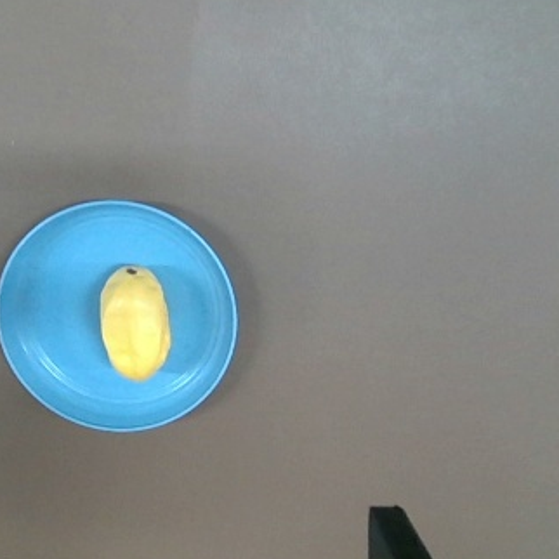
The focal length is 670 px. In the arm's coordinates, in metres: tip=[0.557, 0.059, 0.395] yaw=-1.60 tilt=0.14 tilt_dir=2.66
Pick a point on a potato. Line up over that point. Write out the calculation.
Potato: at (134, 323)
Going straight down, the gripper lands at: (226, 234)
Gap right in the picture ≈ -0.065 m
Gap up in the picture ≈ -0.056 m
Picture right, in the arm's axes = (cos(yaw), sin(yaw)) = (cos(-1.60), sin(-1.60)) = (-0.029, -1.000)
Picture up, in the arm's axes = (-sin(yaw), cos(yaw)) = (1.000, -0.029)
Move = gap right * picture right + gap up * picture up = -0.065 * (-0.029, -1.000) + (-0.056) * (1.000, -0.029) = (-0.054, 0.067) m
Target = tip + move = (0.557, 0.059) + (-0.054, 0.067) = (0.503, 0.126) m
Distance to move = sqrt((-0.054)^2 + 0.067^2) = 0.086 m
Lined up to begin with (within 0.02 m)? 0.086 >= 0.02, so no
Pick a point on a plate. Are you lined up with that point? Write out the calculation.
Plate: at (49, 316)
Going straight down, the gripper lands at: (226, 234)
Gap right in the picture ≈ -0.147 m
Gap up in the picture ≈ -0.069 m
Picture right, in the arm's axes = (cos(yaw), sin(yaw)) = (cos(-1.60), sin(-1.60)) = (-0.029, -1.000)
Picture up, in the arm's axes = (-sin(yaw), cos(yaw)) = (1.000, -0.029)
Move = gap right * picture right + gap up * picture up = -0.147 * (-0.029, -1.000) + (-0.069) * (1.000, -0.029) = (-0.065, 0.149) m
Target = tip + move = (0.557, 0.059) + (-0.065, 0.149) = (0.492, 0.208) m
Distance to move = sqrt((-0.065)^2 + 0.149^2) = 0.163 m
Lined up (within 0.02 m)? 0.163 >= 0.02, so no
